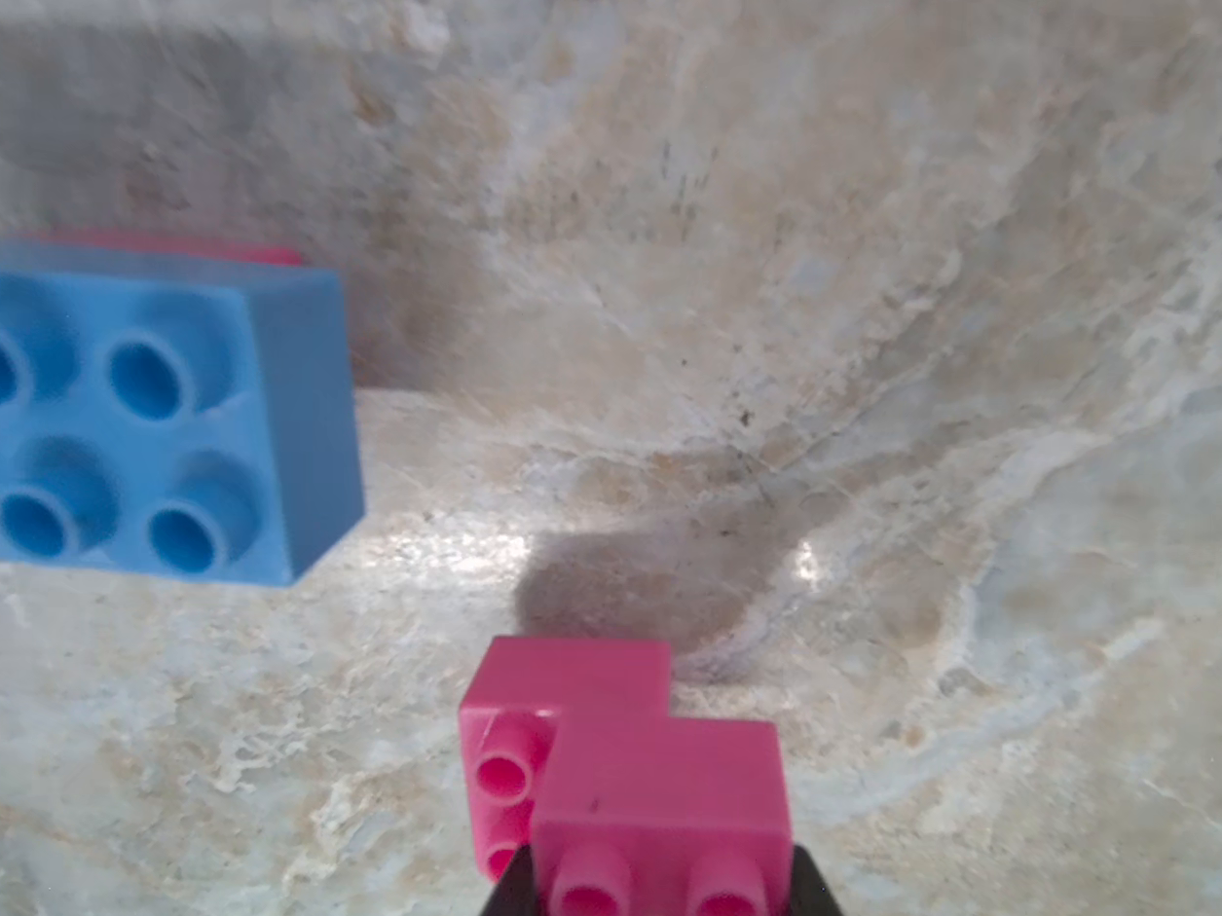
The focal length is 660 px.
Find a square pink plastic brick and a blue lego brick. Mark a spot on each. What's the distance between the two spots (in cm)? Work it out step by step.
Square pink plastic brick: at (662, 840), depth ≈ 7.8 cm
Blue lego brick: at (46, 402), depth ≈ 6.6 cm
Difference across the image ≈ 7.8 cm
Depth difference = 7.8 - 6.6 = 1.2 cm
Total distance = √(difference across the image² + depth difference²) = √(7.8² + 1.2²) = 7.9 cm
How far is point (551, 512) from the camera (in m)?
0.114
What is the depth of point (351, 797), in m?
0.142
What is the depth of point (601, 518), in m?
0.114
